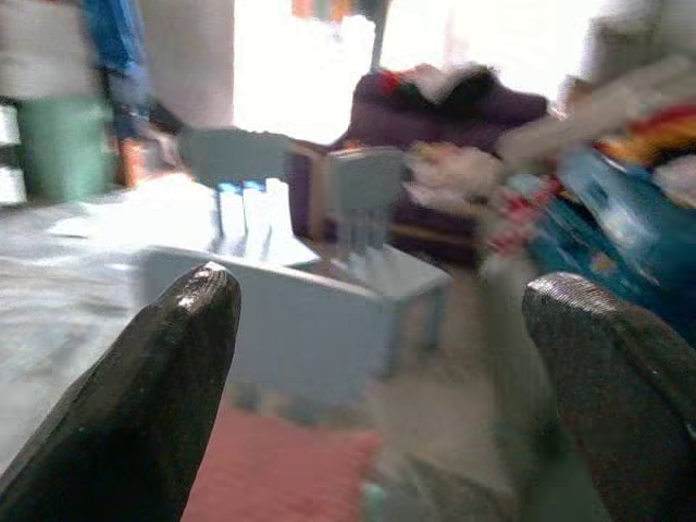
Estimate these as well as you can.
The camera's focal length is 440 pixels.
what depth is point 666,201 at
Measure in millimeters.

862 millimeters

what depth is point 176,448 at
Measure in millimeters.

69 millimeters

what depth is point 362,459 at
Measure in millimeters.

597 millimeters

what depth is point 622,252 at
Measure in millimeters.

840 millimeters

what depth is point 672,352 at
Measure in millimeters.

66 millimeters

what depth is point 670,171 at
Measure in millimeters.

889 millimeters

